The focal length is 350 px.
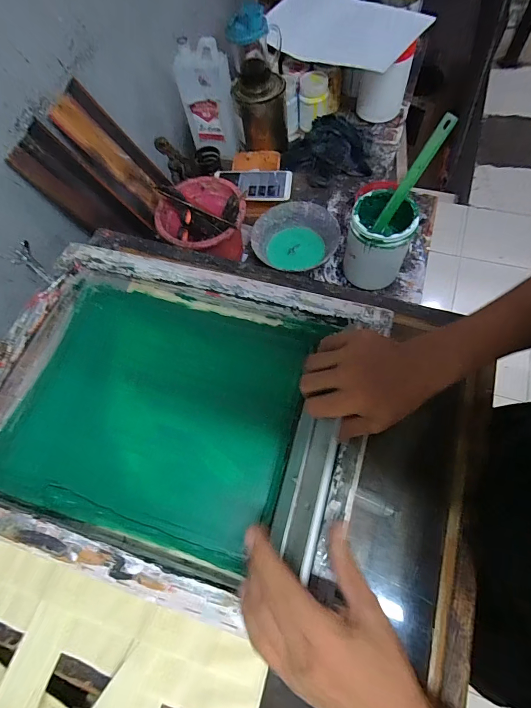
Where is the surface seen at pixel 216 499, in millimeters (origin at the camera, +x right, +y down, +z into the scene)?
(-53, 158, 386)

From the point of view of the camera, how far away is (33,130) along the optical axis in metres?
0.522

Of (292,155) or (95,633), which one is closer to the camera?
(95,633)

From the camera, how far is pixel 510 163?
5.480ft

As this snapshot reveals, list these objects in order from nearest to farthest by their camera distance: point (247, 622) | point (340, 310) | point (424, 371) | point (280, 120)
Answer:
point (247, 622) → point (424, 371) → point (340, 310) → point (280, 120)

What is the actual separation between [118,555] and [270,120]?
0.793 metres

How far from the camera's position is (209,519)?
376mm

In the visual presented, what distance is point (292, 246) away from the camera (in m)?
0.677

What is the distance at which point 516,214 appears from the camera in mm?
1587

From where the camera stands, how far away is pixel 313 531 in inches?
11.40

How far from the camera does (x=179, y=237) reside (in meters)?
0.590

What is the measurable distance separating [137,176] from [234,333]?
400mm

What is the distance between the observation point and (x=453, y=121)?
46.9 centimetres

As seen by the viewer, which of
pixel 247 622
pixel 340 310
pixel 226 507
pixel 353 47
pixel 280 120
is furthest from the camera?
pixel 353 47

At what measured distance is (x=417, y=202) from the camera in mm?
713

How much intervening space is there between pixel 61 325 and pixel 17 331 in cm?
5.3

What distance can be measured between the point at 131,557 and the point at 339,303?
0.347m

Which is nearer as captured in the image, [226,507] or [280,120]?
[226,507]

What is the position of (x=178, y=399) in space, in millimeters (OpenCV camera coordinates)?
(-106, 56, 431)

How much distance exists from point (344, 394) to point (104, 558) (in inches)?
10.68

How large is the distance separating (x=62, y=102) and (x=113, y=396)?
460 millimetres

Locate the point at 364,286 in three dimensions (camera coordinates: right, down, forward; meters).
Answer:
(0.176, -0.120, 0.634)
